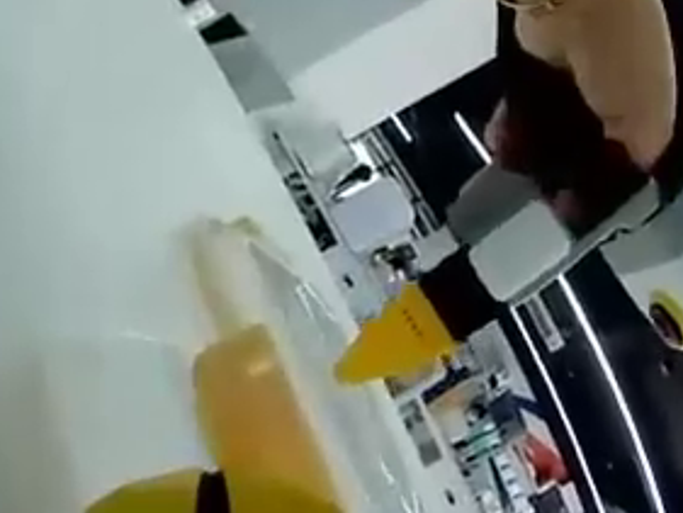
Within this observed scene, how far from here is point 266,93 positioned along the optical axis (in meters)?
1.79

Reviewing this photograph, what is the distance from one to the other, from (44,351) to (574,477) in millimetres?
6131

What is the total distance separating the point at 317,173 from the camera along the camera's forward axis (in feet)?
9.80

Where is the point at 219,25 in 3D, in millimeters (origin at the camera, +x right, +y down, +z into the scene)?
(-682, -1410, 2831)

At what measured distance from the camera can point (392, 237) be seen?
112.64 inches

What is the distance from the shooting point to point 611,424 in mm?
4879

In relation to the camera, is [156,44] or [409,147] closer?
[156,44]

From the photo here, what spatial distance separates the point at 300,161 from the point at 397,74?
1.14 m

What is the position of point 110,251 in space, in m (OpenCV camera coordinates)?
(-0.112, -0.002, 0.233)

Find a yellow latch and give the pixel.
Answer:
(261, 395)

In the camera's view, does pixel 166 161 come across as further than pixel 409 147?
No

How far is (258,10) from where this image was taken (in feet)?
10.47

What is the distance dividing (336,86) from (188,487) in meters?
3.41

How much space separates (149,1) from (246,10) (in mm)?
2648

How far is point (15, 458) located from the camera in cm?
11.3

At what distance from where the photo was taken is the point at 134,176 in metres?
0.32

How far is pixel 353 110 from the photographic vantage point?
3.64 m
